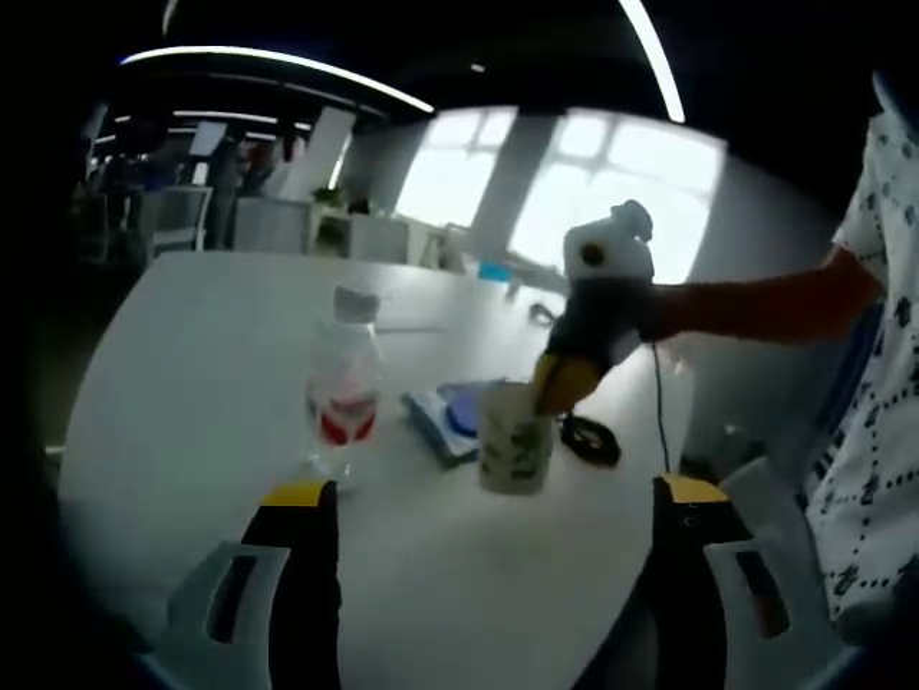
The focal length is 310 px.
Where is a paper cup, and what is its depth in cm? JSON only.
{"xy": [514, 437], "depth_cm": 20.1}
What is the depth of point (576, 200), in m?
2.535
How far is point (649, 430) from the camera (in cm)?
58.0
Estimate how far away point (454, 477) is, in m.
0.305
